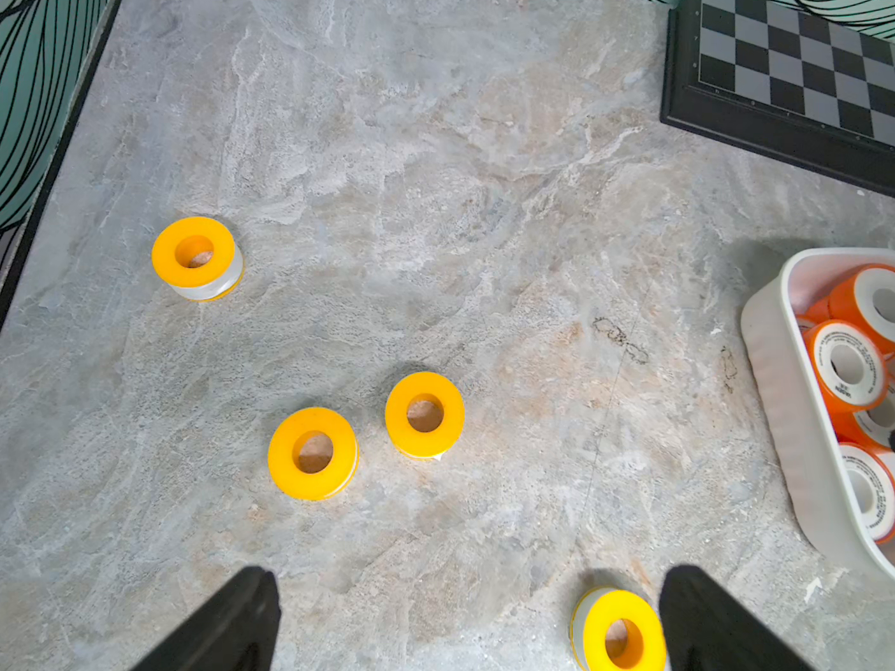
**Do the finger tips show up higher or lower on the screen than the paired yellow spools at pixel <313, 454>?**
Lower.

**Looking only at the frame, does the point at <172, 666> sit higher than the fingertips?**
No.

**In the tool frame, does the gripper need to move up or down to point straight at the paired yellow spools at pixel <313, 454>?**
Down.

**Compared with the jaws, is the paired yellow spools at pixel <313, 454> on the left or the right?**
Left.

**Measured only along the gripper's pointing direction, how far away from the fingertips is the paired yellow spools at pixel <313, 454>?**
7.4in.

